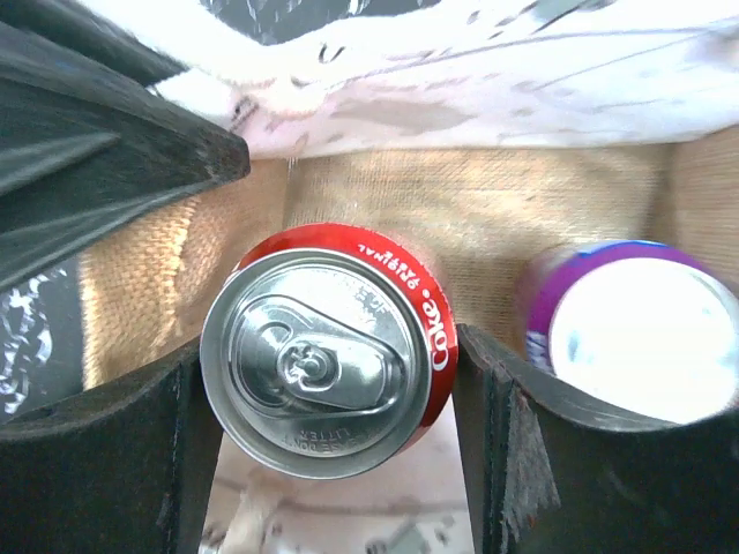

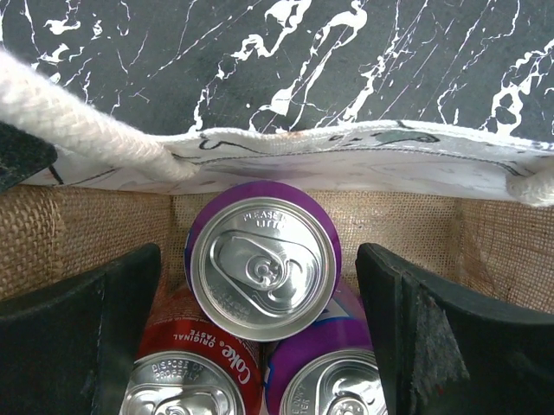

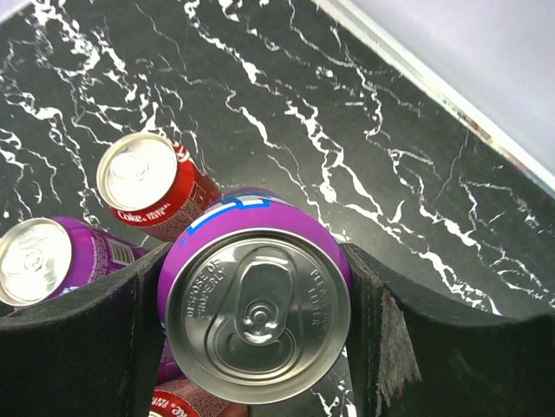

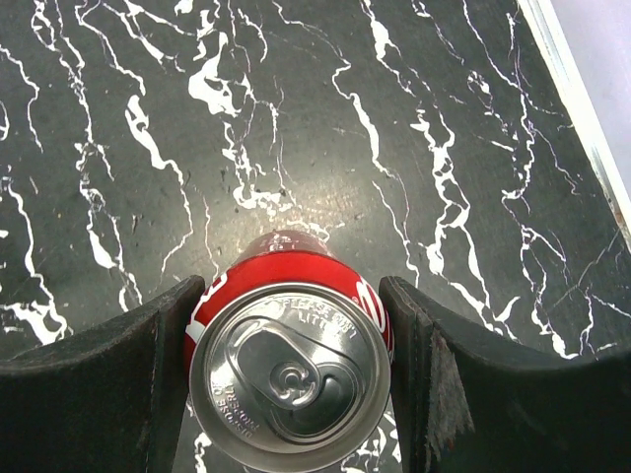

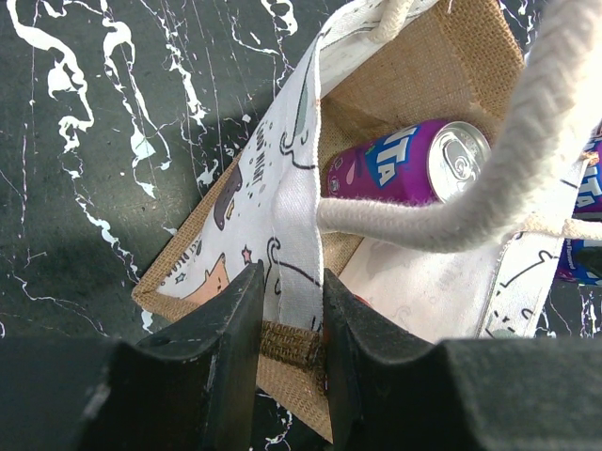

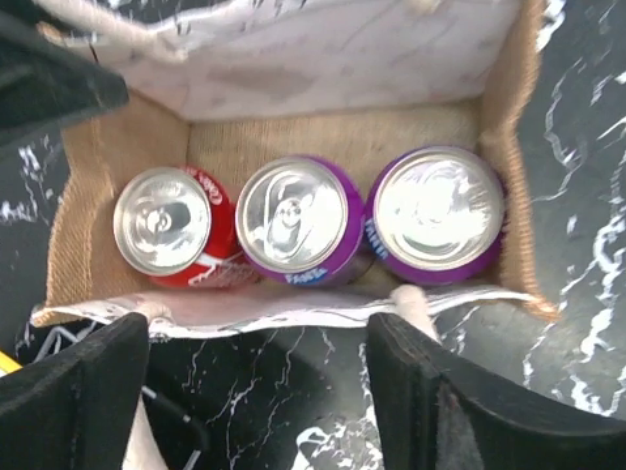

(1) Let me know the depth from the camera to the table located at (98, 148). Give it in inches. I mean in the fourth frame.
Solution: 10.0 inches.
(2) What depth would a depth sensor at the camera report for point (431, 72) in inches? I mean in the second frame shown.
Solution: 9.3 inches.
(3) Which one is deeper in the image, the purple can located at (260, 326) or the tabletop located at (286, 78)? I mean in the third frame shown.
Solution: The tabletop.
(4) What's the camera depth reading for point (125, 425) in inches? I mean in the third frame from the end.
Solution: 3.3 inches.
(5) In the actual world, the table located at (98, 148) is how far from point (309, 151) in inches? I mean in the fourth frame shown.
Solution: 5.5 inches.
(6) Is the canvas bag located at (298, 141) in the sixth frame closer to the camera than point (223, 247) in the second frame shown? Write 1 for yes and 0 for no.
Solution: 0
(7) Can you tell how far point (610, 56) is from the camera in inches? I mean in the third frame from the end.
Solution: 11.6 inches.
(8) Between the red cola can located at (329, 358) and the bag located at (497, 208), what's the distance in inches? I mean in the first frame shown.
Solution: 7.3 inches.
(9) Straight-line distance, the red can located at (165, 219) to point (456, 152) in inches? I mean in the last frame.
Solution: 5.6 inches.
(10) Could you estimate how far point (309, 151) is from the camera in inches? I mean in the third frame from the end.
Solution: 10.5 inches.
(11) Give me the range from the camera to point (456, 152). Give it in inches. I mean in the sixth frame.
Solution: 9.0 inches.
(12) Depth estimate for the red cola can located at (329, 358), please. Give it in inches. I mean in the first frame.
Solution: 4.0 inches.
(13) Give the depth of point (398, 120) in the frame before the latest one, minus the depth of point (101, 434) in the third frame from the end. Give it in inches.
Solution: 7.4 inches.
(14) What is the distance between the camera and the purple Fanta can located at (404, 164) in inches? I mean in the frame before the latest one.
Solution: 8.5 inches.
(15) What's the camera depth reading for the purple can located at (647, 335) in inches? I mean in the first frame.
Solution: 5.5 inches.
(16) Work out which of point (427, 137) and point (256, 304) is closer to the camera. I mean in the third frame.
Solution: Point (256, 304).
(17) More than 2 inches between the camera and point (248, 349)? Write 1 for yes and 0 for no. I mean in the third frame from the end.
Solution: 1
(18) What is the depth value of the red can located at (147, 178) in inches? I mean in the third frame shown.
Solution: 8.4 inches.
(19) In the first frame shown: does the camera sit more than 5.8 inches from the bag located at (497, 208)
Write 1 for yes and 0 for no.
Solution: 1
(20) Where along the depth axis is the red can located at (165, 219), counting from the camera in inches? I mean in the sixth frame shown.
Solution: 10.0 inches.
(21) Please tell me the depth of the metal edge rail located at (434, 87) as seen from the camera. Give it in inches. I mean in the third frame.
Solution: 13.4 inches.
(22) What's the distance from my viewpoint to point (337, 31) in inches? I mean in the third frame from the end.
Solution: 10.7 inches.
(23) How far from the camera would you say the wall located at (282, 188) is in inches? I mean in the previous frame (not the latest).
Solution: 5.7 inches.
